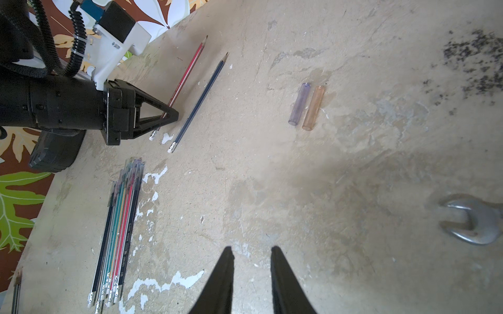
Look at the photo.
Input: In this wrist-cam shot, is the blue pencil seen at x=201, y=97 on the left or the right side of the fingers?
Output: left
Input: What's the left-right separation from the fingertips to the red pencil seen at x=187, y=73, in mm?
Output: 123 mm left
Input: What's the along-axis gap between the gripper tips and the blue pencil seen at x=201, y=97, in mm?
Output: 243 mm
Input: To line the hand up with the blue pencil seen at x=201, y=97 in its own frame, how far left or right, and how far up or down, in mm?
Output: 85 mm left, then 38 mm up
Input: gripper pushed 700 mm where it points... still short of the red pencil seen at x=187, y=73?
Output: no
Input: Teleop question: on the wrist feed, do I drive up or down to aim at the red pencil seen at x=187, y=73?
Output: up
